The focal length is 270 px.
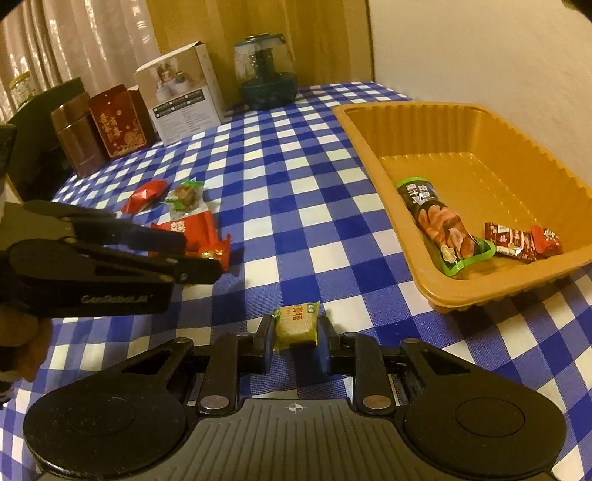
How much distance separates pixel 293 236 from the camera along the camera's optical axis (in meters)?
0.24

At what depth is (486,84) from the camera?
10.62 inches

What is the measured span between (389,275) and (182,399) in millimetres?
164

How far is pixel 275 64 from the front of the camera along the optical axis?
45.4 centimetres

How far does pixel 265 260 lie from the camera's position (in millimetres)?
228

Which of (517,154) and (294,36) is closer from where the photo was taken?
(517,154)

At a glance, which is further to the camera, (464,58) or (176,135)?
(176,135)

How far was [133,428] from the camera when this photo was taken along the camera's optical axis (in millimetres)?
42

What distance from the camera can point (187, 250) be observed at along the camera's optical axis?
236 millimetres

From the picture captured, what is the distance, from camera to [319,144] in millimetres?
365

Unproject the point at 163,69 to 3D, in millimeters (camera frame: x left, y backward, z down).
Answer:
(244, -389, -350)

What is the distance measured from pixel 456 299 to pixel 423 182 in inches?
6.36

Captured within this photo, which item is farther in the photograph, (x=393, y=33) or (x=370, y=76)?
(x=370, y=76)

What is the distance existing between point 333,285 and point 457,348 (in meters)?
0.10

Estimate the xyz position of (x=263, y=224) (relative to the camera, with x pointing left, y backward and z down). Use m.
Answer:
(0.029, -0.261, -0.029)

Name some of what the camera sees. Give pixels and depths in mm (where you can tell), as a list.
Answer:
- table (296, 155): 350 mm
- tray (370, 147)

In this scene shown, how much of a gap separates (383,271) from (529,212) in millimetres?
187

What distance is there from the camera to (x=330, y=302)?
18.8 cm
